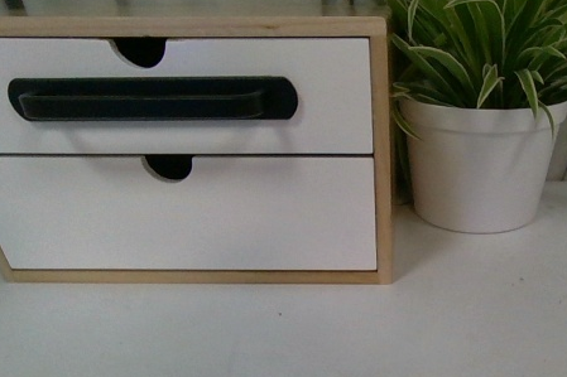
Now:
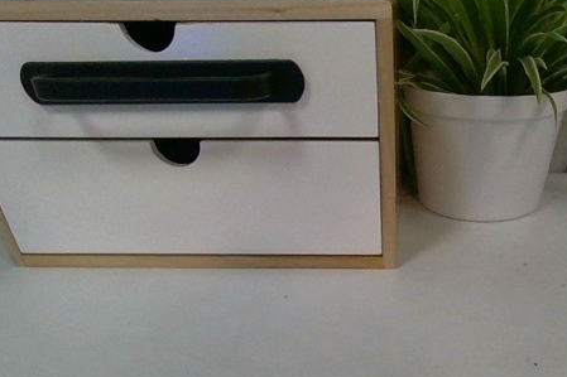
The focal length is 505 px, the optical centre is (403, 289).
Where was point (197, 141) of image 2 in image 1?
[189, 158]
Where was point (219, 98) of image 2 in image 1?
[210, 117]
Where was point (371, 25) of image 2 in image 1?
[365, 42]
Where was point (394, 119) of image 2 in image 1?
[389, 133]
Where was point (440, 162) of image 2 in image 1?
[435, 174]
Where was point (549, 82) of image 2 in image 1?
[546, 93]
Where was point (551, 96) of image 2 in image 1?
[547, 109]
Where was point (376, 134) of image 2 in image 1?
[371, 150]
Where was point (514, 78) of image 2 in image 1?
[510, 91]
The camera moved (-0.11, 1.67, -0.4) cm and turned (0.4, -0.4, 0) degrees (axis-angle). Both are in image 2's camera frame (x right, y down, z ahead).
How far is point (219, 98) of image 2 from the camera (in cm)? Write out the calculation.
Match in image 1: (210, 117)
Lens distortion: small
Corrected for the turn = (210, 117) rotated by (-0.4, 0.4, 0) degrees = (214, 121)
Parallax in y = 121 - 98 = 23 px
Pixels from centre = 121 - 289 = -168 px
Depth = (focal length · move down - pixels from centre · move ahead) / parallax = (505 · 1.67 - (-168) · (-0.4)) / 23 = (843.35 - 67.2) / 23 = 776.15 / 23 = 33.7 cm
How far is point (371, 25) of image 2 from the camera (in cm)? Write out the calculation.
Match in image 1: (365, 42)
Lens distortion: small
Corrected for the turn = (365, 42) rotated by (-0.4, 0.4, 0) degrees = (369, 46)
Parallax in y = 46 - 25 = 21 px
Pixels from centre = 46 - 289 = -243 px
Depth = (focal length · move down - pixels from centre · move ahead) / parallax = (505 · 1.67 - (-243) · (-0.4)) / 21 = (843.35 - 97.2) / 21 = 746.15 / 21 = 35.5 cm
